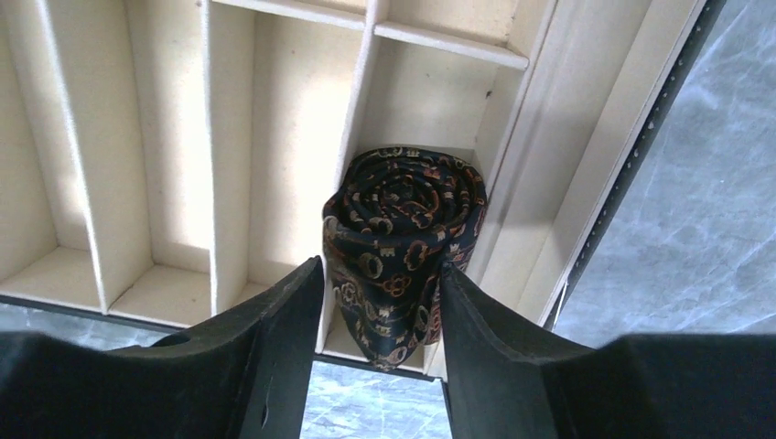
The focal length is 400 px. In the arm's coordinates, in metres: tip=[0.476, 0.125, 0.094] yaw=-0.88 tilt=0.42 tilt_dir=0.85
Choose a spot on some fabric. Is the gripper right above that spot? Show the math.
Fabric: pixel (405, 208)
Going straight down, the gripper lands at: (379, 267)
Offset right in the image ≈ 0.009 m
Offset up in the image ≈ 0.017 m
Image right, in the arm's axes = (cos(yaw), sin(yaw)) = (cos(-0.88), sin(-0.88)) = (0.637, -0.771)
Image up, in the arm's axes = (-sin(yaw), cos(yaw)) = (0.771, 0.637)
Move = offset right * image right + offset up * image up = 0.009 * (0.637, -0.771) + 0.017 * (0.771, 0.637) = (0.019, 0.004) m
Target = tip + move = (0.476, 0.125) + (0.019, 0.004) = (0.495, 0.129) m
Length of the move = sqrt(0.019^2 + 0.004^2) = 0.019 m
Lined up (within 0.02 m)? 0.019 < 0.02, so yes
